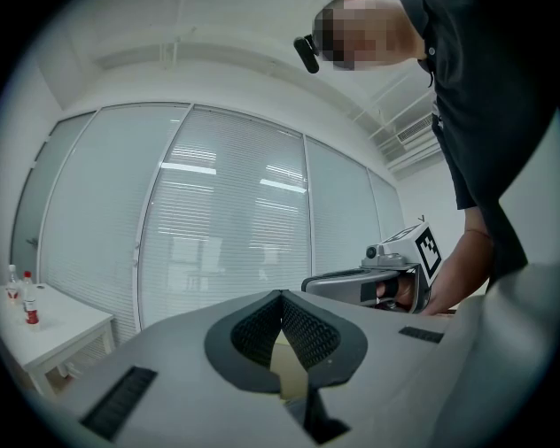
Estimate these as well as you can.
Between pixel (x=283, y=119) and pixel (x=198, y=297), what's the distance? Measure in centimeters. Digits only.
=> 167.7
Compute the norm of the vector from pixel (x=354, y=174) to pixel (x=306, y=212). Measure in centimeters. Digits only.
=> 97.2
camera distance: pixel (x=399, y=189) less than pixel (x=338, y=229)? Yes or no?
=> no
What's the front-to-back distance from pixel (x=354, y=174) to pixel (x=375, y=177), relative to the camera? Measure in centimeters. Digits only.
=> 25.9
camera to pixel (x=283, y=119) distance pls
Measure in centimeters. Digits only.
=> 119.2
